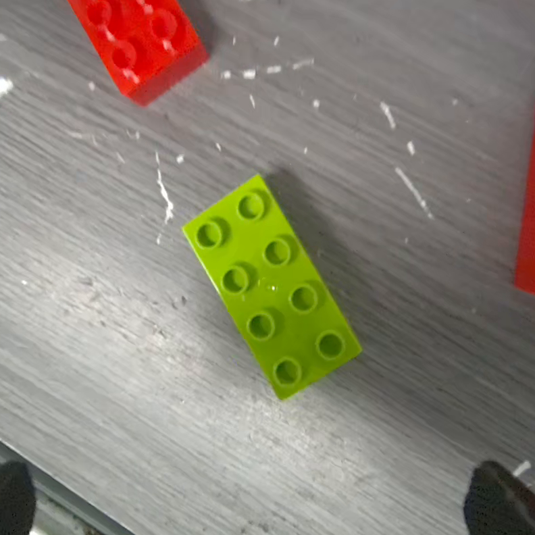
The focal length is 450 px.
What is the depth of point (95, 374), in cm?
18.0
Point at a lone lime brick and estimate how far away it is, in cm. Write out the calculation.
Location: (270, 286)
Edges: (219, 201), (323, 377)
Span in pixels = √((323 - 219)² + (377 - 201)²) = 204 px
Real span ≈ 6.3 cm
Depth = focal length × real span / span in pixels = 450 × 6.3 / 204 = 13.9 cm
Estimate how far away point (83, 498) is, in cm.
18.2
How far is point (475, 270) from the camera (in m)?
0.158
